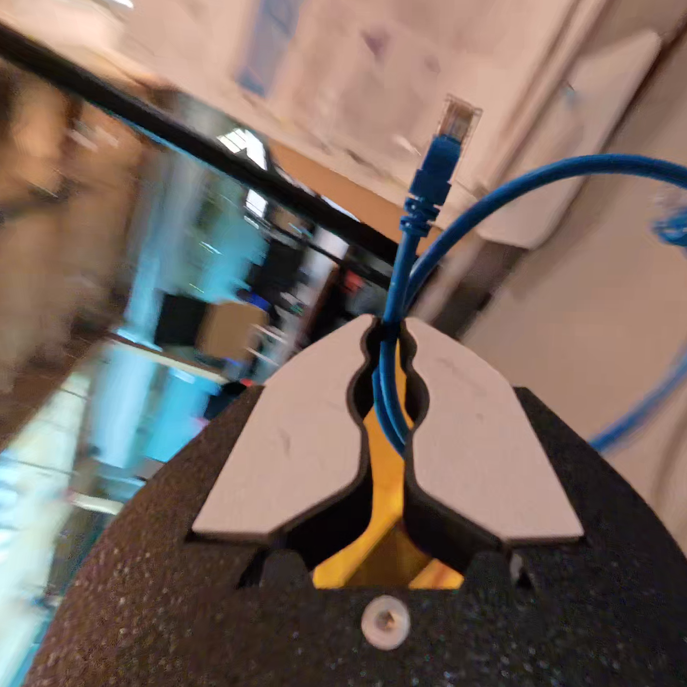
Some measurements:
Operator: The spot at [5, 331] or the spot at [255, 153], farther from camera?
Robot: spot at [5, 331]
Operator: I want to know how far the spot at [351, 622] is from the camera. In mm, please. Number only.
Robot: 48
Operator: Find the distance between the spot at [218, 95] and the camera. In mm, please. Number only.
Robot: 429
Operator: Is the spot at [32, 557] more in the foreground than the spot at [683, 222]?
Robot: no
Operator: Give me the depth of the spot at [669, 75]. In mm, please. Number only.
Robot: 317
Operator: I need the actual distance from the spot at [683, 222] to the spot at [351, 622], not the on-screen one. In mm, please. Number only.
Robot: 235
